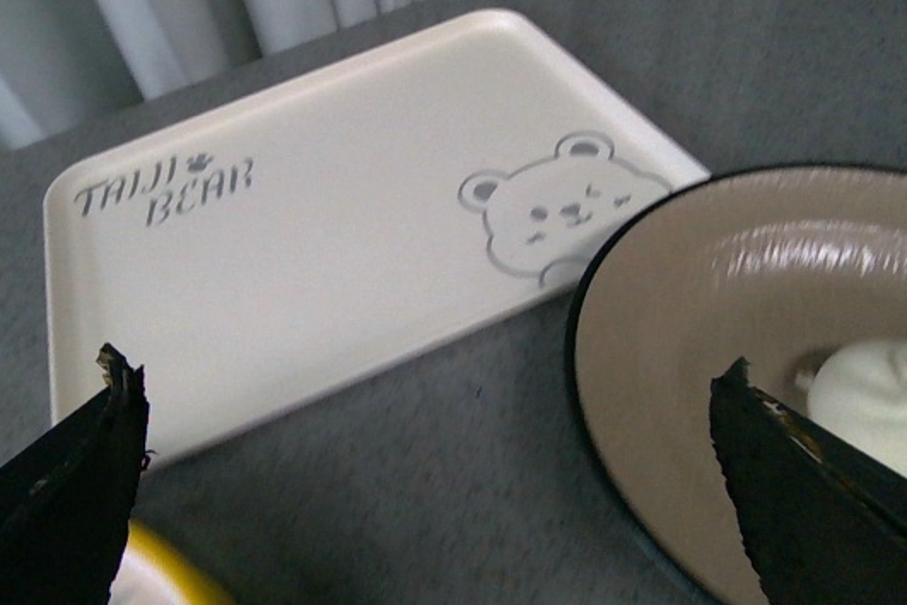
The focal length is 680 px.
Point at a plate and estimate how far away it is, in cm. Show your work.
Position in the image: (313, 233)
Endpoints: (51, 344), (619, 97)
Size in pixels = √((619 - 51)² + (344 - 97)²) = 619 px
Real size ≈ 38.3 cm
Depth = focal length × real size / size in pixels = 680 × 38.3 / 619 = 42.1 cm
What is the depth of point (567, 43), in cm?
52.1
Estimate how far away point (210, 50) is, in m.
0.581
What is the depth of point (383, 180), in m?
0.454
